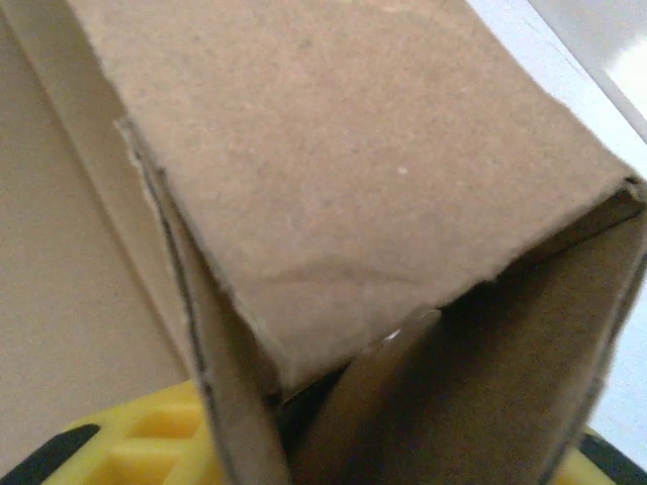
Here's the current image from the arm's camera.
larger camera distance pixel x=149, y=332 or pixel x=635, y=133: pixel x=635, y=133
deeper of pixel x=636, y=320 and pixel x=58, y=151: pixel x=636, y=320
less depth (pixel x=94, y=219 vs pixel x=86, y=81): pixel x=94, y=219
camera-to-pixel x=104, y=170 distance: 0.200 metres
3D dist pixel x=104, y=170 to pixel x=635, y=133: 0.411 metres
distance from pixel x=636, y=320 to pixel x=86, y=81: 0.359 metres
